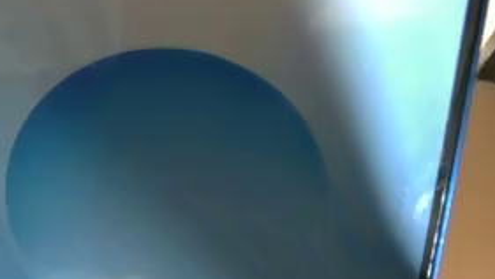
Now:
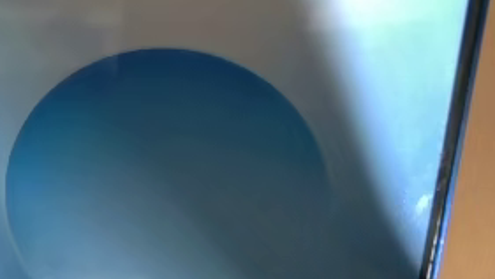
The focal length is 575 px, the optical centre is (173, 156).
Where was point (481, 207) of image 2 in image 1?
out of view
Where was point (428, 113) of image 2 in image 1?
moved
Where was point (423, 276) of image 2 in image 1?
on the gripper
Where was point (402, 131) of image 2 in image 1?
moved
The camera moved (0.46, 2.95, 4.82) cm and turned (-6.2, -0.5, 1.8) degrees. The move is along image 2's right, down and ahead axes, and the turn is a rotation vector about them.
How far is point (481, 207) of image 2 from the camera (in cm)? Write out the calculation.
In image 1: out of view, so can't triangulate
Depth by eye ≈ 67.2 cm
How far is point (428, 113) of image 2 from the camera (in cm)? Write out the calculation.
In image 1: it moved, so can't triangulate
Depth by eye ≈ 7.0 cm
